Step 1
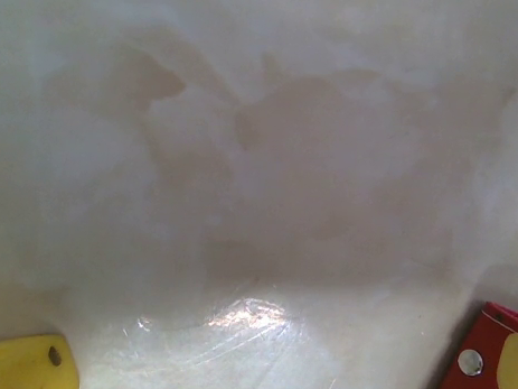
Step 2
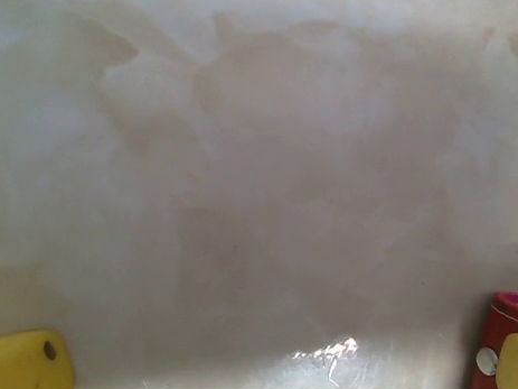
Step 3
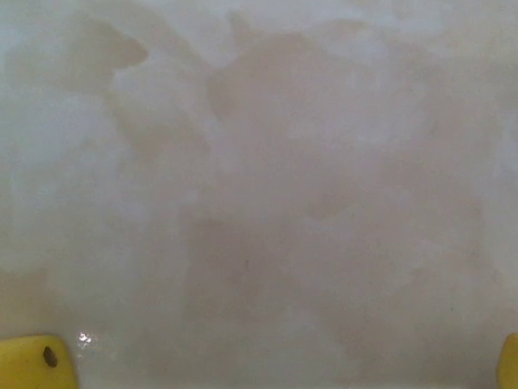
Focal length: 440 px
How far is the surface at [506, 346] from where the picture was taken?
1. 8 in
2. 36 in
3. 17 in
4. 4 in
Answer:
4
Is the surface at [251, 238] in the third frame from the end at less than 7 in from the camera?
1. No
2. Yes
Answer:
2
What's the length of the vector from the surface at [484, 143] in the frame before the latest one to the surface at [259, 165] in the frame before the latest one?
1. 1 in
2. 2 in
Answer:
2
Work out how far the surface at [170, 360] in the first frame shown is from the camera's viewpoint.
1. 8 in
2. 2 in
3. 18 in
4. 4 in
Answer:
4
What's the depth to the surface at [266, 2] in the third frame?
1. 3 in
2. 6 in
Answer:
1
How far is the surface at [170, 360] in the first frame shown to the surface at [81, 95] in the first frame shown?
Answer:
2 in
